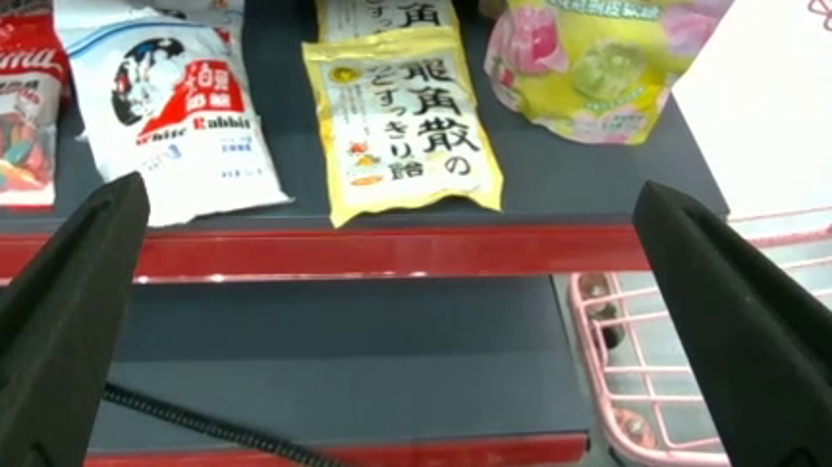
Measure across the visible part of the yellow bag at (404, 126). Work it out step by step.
Real size: about 12.2 cm
Edge pixels: (320, 139), (477, 116)
Apparent size = sqrt((477 - 320)^2 + (139 - 116)^2) = 159 px
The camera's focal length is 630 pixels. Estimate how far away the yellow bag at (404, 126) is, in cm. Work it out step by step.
Depth = focal length * real size / apparent size = 630 * 12.2 / 159 = 48.3 cm
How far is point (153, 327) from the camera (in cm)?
82.2
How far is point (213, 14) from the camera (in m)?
0.563
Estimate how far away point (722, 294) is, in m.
0.100
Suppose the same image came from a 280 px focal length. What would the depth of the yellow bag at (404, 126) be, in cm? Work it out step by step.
Depth = focal length * real size / apparent size = 280 * 12.2 / 159 = 21.5 cm
